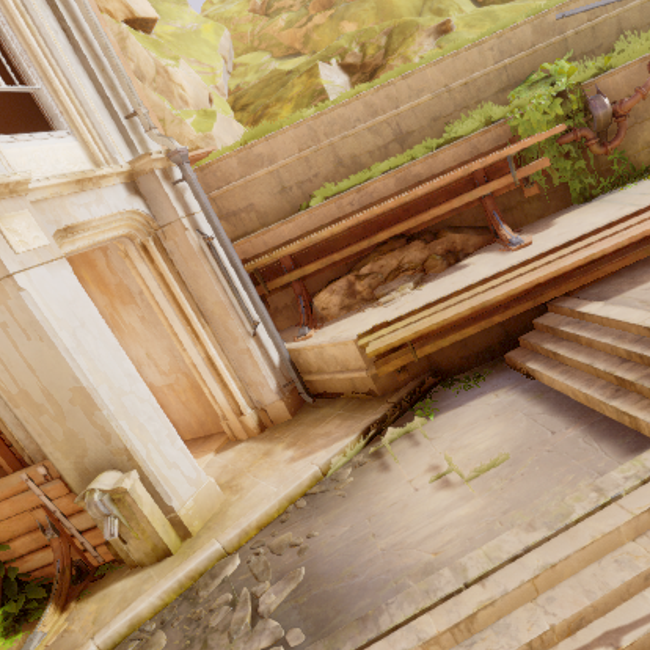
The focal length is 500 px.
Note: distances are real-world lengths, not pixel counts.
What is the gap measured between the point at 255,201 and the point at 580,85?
6.44 meters

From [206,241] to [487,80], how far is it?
675 cm

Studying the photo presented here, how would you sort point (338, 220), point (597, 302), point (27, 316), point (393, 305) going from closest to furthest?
point (27, 316)
point (597, 302)
point (393, 305)
point (338, 220)

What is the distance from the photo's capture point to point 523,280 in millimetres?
6600

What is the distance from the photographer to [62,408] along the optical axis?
6091 millimetres

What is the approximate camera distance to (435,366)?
302 inches

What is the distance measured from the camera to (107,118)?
7.76 metres

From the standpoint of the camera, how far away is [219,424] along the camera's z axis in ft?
31.0

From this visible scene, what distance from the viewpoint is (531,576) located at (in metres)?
3.71

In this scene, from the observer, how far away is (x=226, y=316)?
27.3 feet

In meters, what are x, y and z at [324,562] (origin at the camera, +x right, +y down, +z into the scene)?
(0.01, 2.46, 5.03)

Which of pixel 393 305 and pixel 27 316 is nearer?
pixel 27 316

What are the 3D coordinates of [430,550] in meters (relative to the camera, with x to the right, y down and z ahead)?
(1.00, 2.11, 4.46)

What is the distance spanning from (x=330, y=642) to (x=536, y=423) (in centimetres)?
322

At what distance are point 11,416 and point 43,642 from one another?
8.32 ft

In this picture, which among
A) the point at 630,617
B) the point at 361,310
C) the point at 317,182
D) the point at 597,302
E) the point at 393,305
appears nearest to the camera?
the point at 630,617

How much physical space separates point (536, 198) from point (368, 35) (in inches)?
304

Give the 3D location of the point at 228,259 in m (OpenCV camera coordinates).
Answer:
(-1.46, -0.99, 8.27)

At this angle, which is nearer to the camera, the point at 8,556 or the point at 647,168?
the point at 8,556

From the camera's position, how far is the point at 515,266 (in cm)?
722

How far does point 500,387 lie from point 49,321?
18.1ft

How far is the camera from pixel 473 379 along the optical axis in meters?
7.28

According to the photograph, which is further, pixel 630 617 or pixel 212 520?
pixel 212 520
